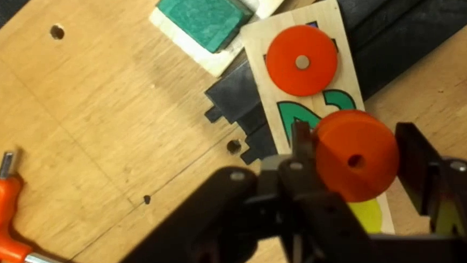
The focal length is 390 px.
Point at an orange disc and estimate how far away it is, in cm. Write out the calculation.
Position in the image: (357, 139)
Endpoints: (355, 110), (359, 202)
Size in the image = sqrt((359 - 355)^2 + (202 - 110)^2) = 92 px
True size: about 3.7 cm
Distance from the camera = focal length * true size / size in the image = 390 * 3.7 / 92 = 15.7 cm
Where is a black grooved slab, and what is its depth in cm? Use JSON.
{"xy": [416, 29], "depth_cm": 22.1}
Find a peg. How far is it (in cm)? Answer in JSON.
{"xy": [303, 61], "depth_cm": 20.3}
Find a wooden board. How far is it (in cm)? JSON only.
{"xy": [347, 77], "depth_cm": 21.3}
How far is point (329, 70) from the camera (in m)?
0.204
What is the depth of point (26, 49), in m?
0.252
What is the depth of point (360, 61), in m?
0.227
